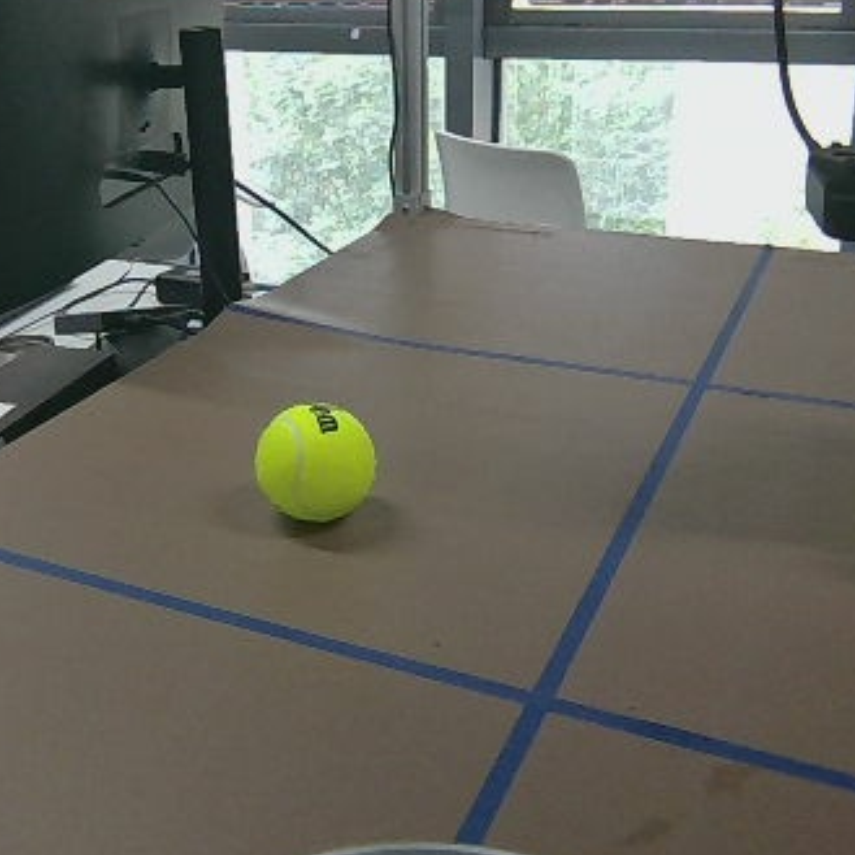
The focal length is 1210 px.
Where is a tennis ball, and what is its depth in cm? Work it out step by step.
Pixel: (318, 463)
Edges: (255, 462), (375, 462)
Size in pixels = 375 − 255 = 120 px
Actual size ≈ 6.8 cm
Depth = focal length × actual size ÷ size in pixels = 1210 × 6.8 ÷ 120 = 68.6 cm
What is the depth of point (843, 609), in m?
0.597
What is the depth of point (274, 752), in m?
0.506
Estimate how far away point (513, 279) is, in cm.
111.8
